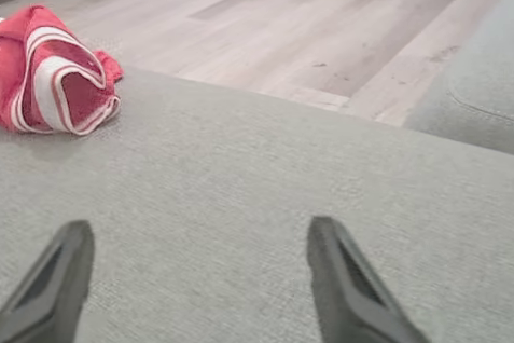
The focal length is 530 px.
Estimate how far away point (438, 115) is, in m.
0.53
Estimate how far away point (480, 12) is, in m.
1.68
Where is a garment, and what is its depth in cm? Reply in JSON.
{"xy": [19, 70], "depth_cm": 40.4}
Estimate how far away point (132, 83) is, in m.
0.50
